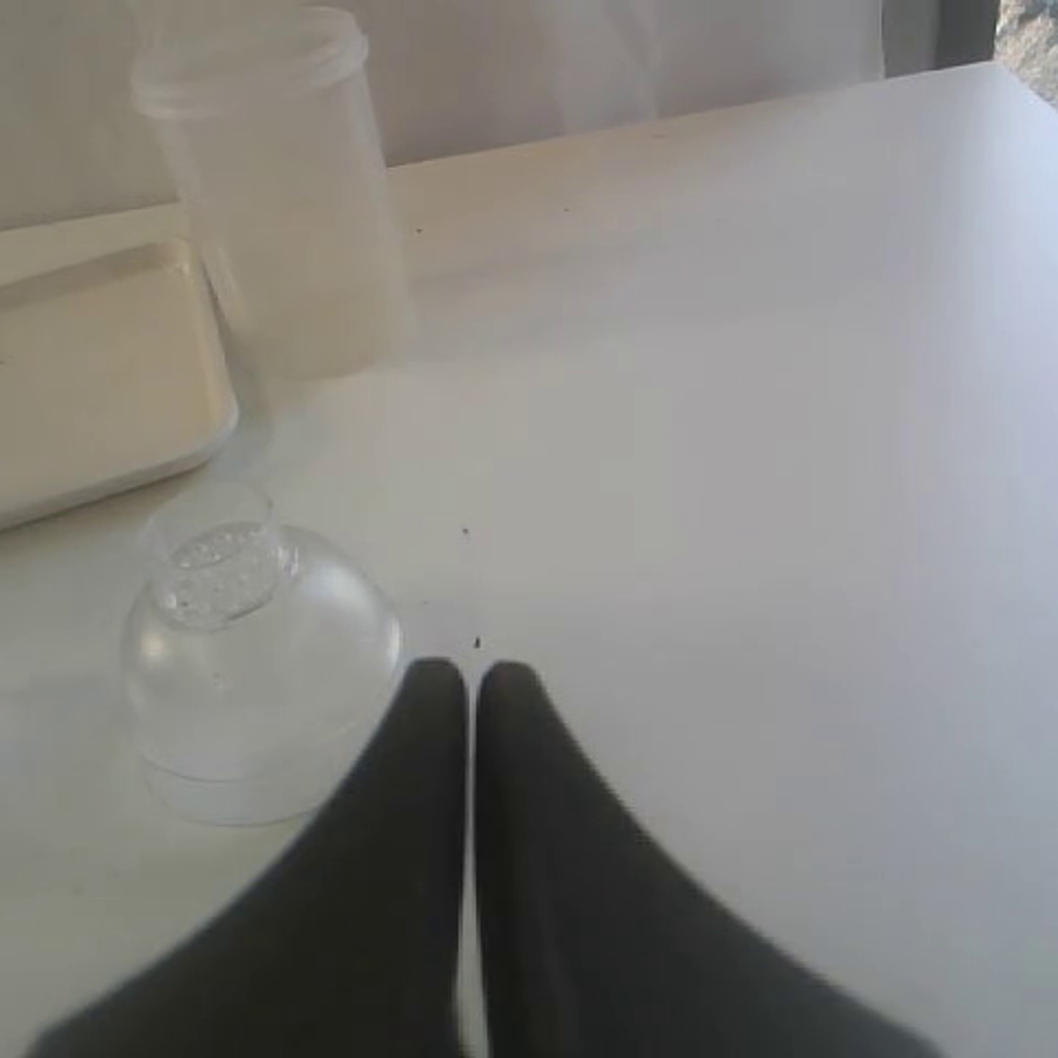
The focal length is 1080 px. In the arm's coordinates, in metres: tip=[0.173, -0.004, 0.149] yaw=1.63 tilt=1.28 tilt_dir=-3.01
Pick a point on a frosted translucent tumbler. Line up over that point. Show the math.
Frosted translucent tumbler: at (261, 111)
Spot straight below the gripper: below the image
Error right in the image ≈ -0.086 m
Error up in the image ≈ 0.358 m
Image right, in the arm's axes = (cos(yaw), sin(yaw)) = (cos(1.63), sin(1.63)) = (-0.059, 0.998)
Image up, in the arm's axes = (-sin(yaw), cos(yaw)) = (-0.998, -0.059)
Move = error right × image right + error up × image up = -0.086 × (-0.059, 0.998) + 0.358 × (-0.998, -0.059) = (-0.352, -0.107) m
Target = tip + move = (0.173, -0.004) + (-0.352, -0.107) = (-0.179, -0.111) m
Distance to move = √((-0.352)² + (-0.107)²) = 0.368 m
Lined up before moving (within 0.02 m)? 0.368 ≥ 0.02, so no
